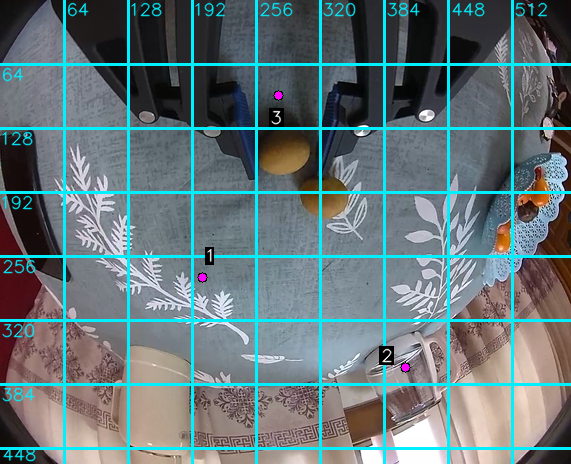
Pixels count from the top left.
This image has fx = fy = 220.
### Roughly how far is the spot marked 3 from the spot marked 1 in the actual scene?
14.8 centimetres

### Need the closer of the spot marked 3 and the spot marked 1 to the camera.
the spot marked 3

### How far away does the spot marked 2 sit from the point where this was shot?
35.2 centimetres

